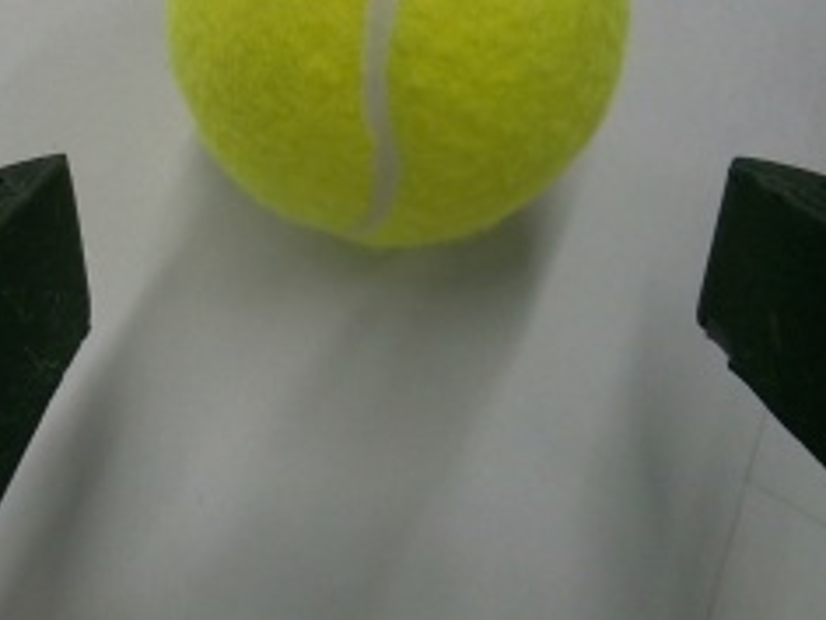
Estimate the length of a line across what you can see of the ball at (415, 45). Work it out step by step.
True size ~ 5.9 cm
Edges: (173, 45), (621, 45)
Apparent size = 621 - 173 = 448 px
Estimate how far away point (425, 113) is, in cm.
8.8
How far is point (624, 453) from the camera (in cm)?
12.6
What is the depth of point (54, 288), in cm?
9.4
